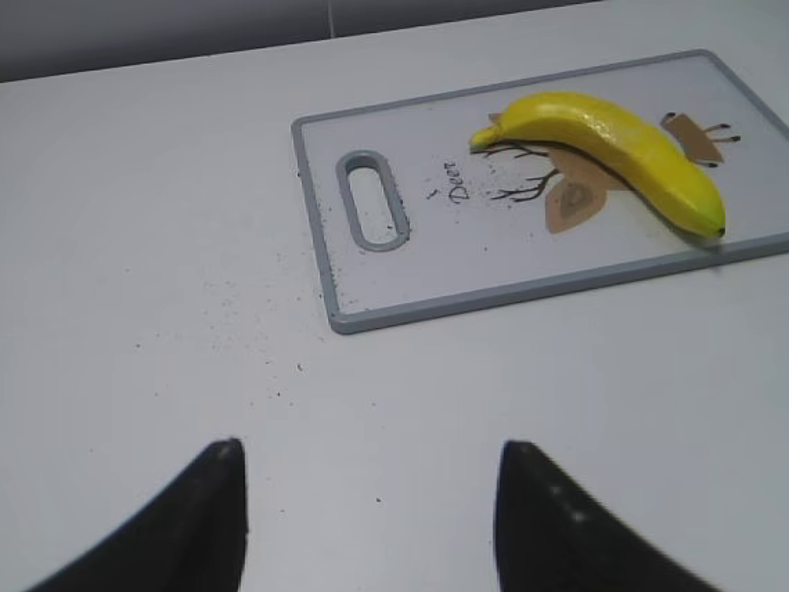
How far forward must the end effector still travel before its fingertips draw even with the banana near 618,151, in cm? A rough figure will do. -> 39cm
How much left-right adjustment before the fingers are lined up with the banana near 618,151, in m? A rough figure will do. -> Right: 0.18m
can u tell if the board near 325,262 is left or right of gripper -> Left
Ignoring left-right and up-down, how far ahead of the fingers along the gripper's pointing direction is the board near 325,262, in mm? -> 345mm
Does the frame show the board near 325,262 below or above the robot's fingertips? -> Above
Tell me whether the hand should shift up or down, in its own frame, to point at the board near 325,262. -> Down
